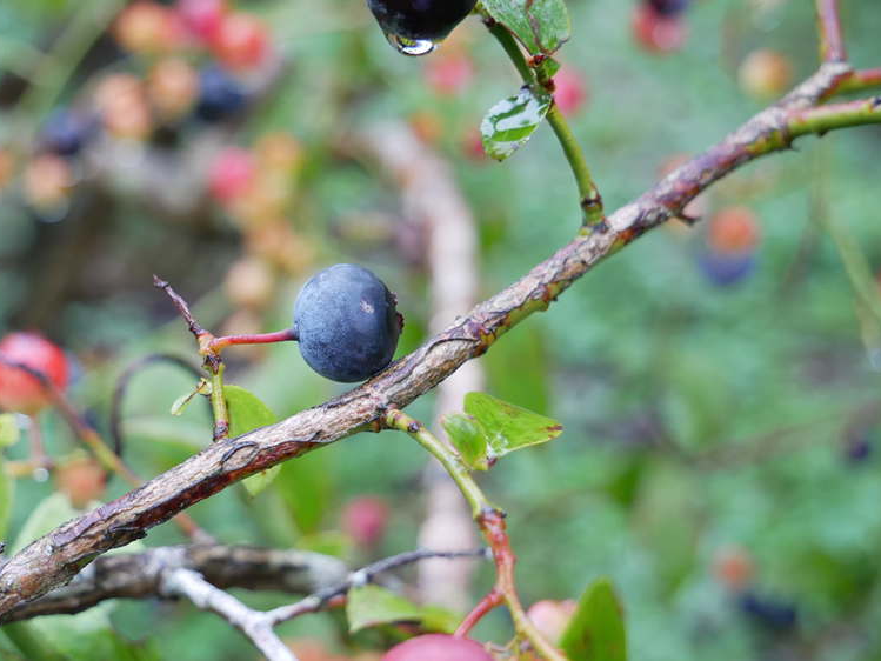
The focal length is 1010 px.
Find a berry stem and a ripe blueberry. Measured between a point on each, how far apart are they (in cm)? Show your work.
Berry stem: pixel (488, 532), depth: about 7.4 cm
Ripe blueberry: pixel (346, 324), depth: about 8.2 cm
Difference across the image: about 1.9 cm
Depth difference = 8.2 - 7.4 = 0.8 cm
Distance = sqrt(difference across the image^2 + depth difference^2) = sqrt(1.9^2 + 0.8^2) = 2.1 cm
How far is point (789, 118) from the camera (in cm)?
9.1
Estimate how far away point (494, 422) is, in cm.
8.0
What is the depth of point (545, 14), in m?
0.08
